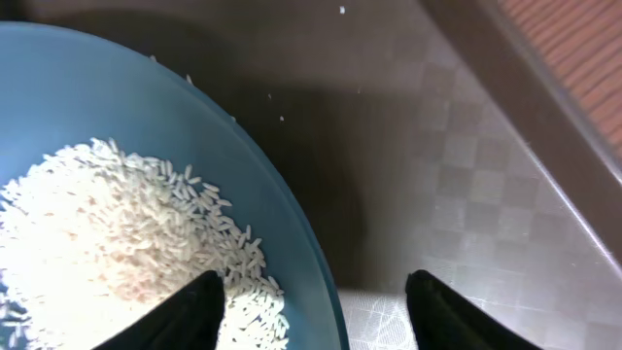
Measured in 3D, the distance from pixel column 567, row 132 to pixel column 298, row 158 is 3.9 inches.
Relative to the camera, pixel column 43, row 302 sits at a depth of 5.4 inches.
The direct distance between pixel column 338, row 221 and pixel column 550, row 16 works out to 4.5 inches.
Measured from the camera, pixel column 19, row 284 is 5.4 inches away.
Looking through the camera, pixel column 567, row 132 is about 4.4 inches away.
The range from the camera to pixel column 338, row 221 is 5.0 inches.
